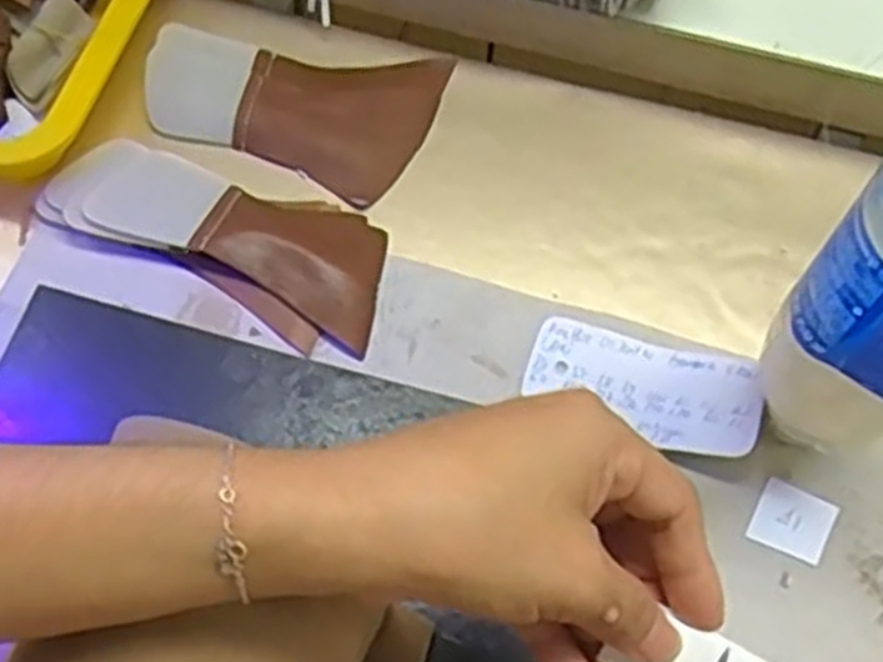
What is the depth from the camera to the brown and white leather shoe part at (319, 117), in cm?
54.5
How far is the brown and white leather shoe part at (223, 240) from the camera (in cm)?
50.5
